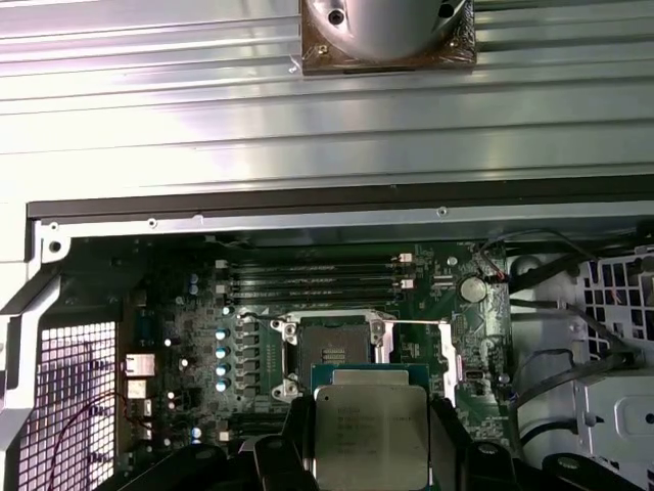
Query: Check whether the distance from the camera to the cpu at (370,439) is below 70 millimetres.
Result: No
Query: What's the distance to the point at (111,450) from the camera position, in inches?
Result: 11.7 inches
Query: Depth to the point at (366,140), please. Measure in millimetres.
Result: 369 millimetres
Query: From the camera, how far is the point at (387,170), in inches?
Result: 14.3 inches
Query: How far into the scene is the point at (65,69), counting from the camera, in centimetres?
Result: 39.5 centimetres
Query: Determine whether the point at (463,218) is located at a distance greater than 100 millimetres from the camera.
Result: Yes
